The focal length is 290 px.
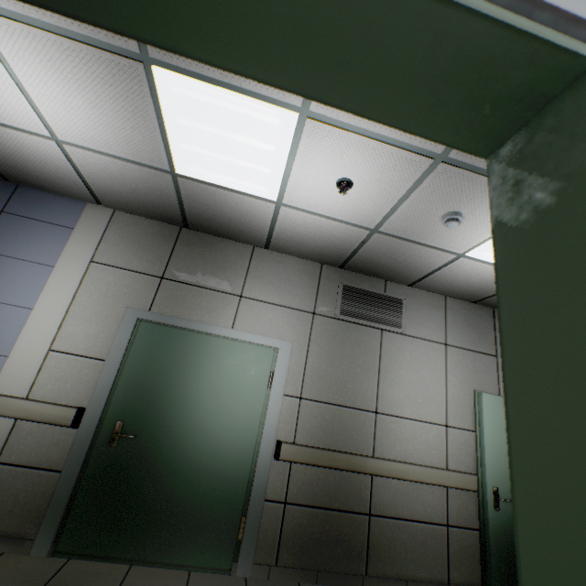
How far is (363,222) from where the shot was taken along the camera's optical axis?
288 cm

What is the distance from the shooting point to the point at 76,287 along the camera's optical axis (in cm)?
313

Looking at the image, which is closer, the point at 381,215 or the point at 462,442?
the point at 381,215

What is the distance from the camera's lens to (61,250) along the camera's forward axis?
3.24 metres

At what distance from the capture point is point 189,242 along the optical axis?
11.8 ft

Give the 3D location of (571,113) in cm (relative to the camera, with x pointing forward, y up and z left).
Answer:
(45, 28, -43)

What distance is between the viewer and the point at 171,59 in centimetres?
175

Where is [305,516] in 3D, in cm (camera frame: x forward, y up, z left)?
(293, -224, -12)

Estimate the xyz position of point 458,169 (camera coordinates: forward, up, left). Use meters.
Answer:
(2.12, 0.89, -1.20)

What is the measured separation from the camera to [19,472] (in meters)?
2.59

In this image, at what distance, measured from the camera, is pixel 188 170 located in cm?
263

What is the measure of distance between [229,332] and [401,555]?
2.91 m

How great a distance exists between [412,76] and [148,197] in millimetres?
3224

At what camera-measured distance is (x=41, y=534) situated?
247 cm

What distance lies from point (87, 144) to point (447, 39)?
3.05 meters

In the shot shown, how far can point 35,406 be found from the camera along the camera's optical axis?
107 inches

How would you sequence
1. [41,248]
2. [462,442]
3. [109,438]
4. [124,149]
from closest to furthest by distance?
[124,149] < [109,438] < [41,248] < [462,442]

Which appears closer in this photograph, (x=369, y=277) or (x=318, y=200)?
(x=318, y=200)

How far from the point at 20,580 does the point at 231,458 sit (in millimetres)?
1645

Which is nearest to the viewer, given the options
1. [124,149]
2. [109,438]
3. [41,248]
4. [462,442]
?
[124,149]

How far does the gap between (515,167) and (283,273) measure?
3232 millimetres

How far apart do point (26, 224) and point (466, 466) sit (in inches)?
225

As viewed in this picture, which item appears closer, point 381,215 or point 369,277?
point 381,215
